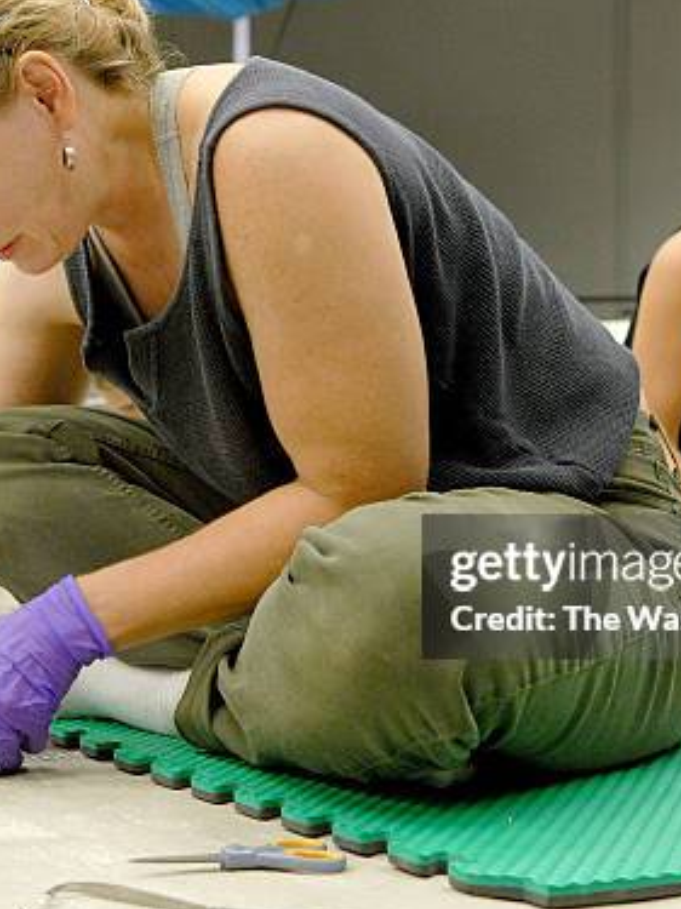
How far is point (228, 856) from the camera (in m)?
1.31
